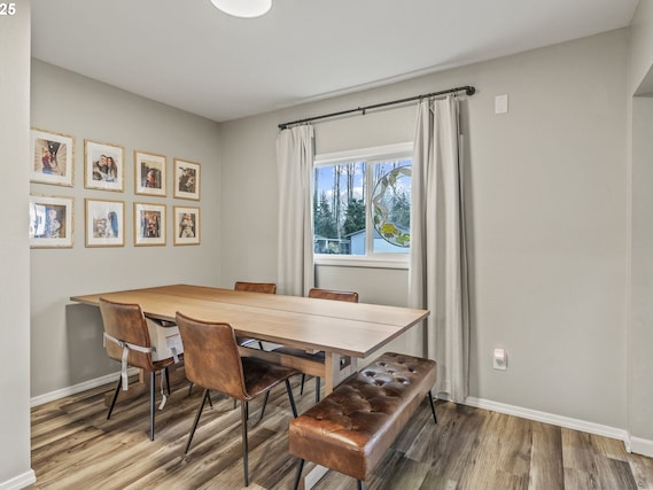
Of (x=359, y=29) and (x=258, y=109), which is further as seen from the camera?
(x=258, y=109)

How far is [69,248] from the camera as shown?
2.96m

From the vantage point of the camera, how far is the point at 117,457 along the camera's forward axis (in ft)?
6.96

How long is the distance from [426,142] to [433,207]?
1.68 ft

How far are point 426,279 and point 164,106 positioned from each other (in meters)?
3.04

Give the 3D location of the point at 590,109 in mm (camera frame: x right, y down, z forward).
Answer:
(1721, -882, 2355)

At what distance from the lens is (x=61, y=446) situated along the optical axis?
223cm

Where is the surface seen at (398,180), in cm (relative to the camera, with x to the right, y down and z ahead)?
(64, -57, 321)

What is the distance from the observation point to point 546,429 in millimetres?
2407

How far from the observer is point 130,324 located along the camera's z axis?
230 cm

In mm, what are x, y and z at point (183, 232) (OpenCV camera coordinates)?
(-1514, -133, 3869)

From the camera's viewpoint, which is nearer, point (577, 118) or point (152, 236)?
point (577, 118)

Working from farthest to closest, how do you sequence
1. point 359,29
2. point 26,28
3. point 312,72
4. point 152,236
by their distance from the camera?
1. point 152,236
2. point 312,72
3. point 359,29
4. point 26,28

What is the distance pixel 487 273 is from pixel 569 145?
1.02 m

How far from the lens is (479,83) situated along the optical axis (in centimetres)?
273

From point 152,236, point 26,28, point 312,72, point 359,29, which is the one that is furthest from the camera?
point 152,236

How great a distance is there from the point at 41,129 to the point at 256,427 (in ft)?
8.93

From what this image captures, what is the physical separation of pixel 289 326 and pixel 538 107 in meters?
2.25

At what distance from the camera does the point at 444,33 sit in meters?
2.35

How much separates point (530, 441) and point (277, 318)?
1762 millimetres

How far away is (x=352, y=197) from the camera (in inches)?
137

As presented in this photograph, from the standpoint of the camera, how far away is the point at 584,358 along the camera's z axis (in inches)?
94.3
